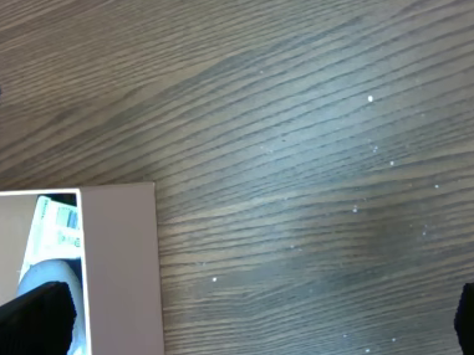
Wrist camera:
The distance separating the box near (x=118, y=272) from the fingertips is 8.6 inches.
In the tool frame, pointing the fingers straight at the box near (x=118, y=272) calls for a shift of 3.9 inches left and 4.7 inches down.
